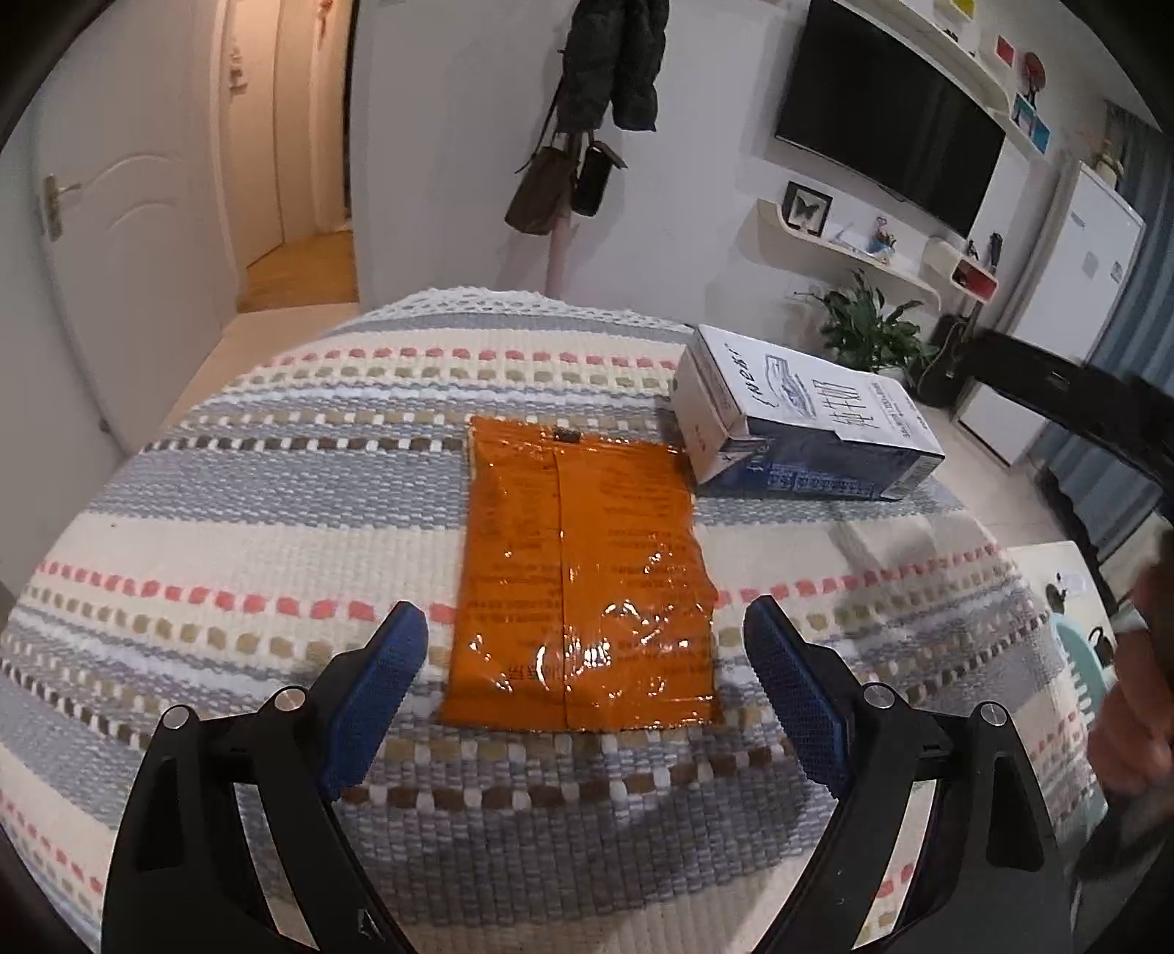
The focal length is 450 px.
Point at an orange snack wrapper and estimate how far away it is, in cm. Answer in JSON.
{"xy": [585, 607], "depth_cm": 12.7}
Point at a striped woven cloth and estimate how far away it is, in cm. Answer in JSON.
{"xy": [250, 548], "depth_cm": 12.5}
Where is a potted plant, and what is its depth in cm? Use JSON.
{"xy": [866, 339], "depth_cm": 135.6}
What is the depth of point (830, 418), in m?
0.161
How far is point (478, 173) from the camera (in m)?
1.162
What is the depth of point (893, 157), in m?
1.025
